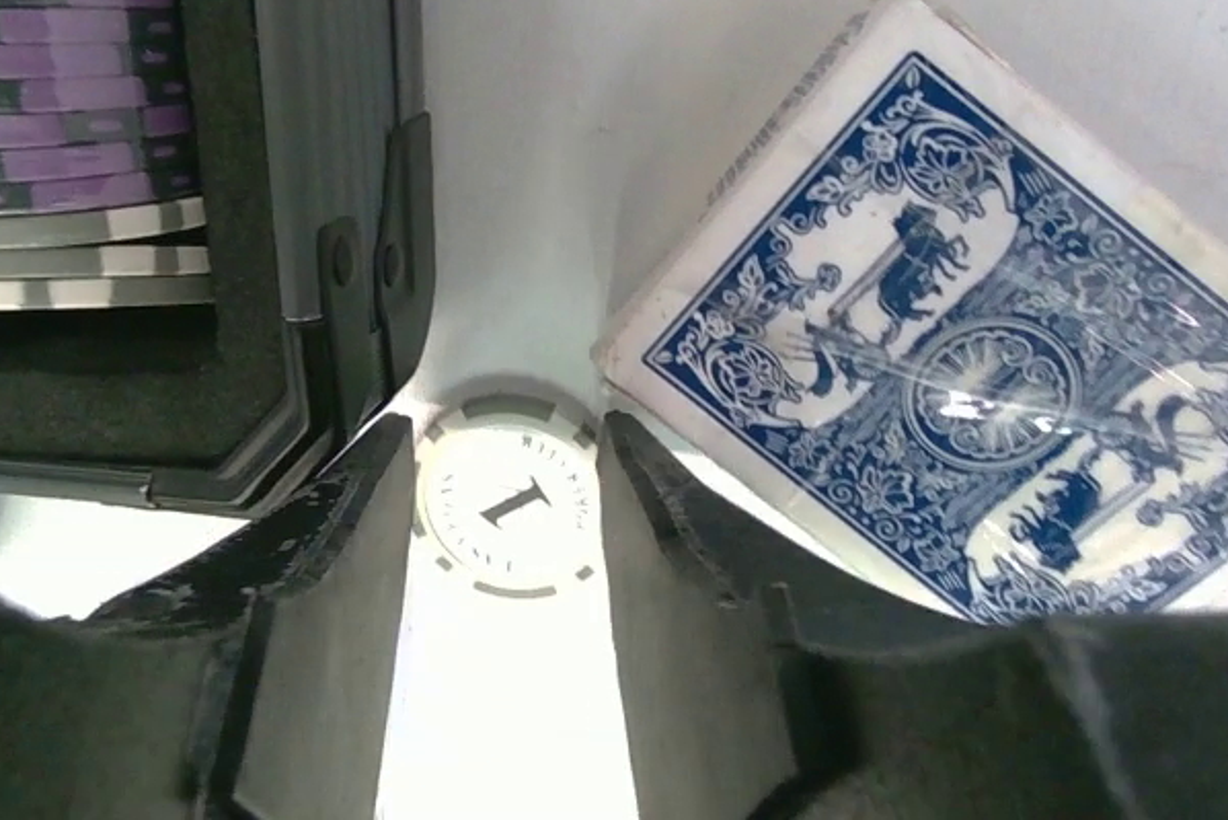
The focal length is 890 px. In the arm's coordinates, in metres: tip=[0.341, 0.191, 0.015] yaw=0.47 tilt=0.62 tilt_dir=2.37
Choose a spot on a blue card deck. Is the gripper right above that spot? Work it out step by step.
Blue card deck: pixel (945, 331)
Spot straight below the gripper: (515, 410)
Gap right in the picture: about 0.063 m
Gap up in the picture: about 0.025 m
Picture right, in the arm's axes = (cos(yaw), sin(yaw)) = (cos(0.47), sin(0.47)) = (0.892, 0.453)
Picture up, in the arm's axes = (-sin(yaw), cos(yaw)) = (-0.453, 0.892)
Move = gap right * picture right + gap up * picture up = 0.063 * (0.892, 0.453) + 0.025 * (-0.453, 0.892) = (0.045, 0.051) m
New position = tip + move = (0.341, 0.191) + (0.045, 0.051) = (0.386, 0.242) m
Length of the move = sqrt(0.045^2 + 0.051^2) = 0.068 m
Lined up (within 0.02 m)? 0.068 >= 0.02, so no
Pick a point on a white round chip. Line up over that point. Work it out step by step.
White round chip: pixel (504, 451)
Spot straight below the gripper: (515, 410)
Gap right in the picture: about -0.002 m
Gap up in the picture: about -0.008 m
Picture right, in the arm's axes = (cos(yaw), sin(yaw)) = (cos(0.47), sin(0.47)) = (0.892, 0.453)
Picture up, in the arm's axes = (-sin(yaw), cos(yaw)) = (-0.453, 0.892)
Move = gap right * picture right + gap up * picture up = -0.002 * (0.892, 0.453) + (-0.008) * (-0.453, 0.892) = (0.002, -0.008) m
New position = tip + move = (0.341, 0.191) + (0.002, -0.008) = (0.343, 0.183) m
Length of the move = sqrt(0.002^2 + (-0.008)^2) = 0.008 m
Lined up before moving (within 0.02 m)? 0.008 < 0.02, so yes
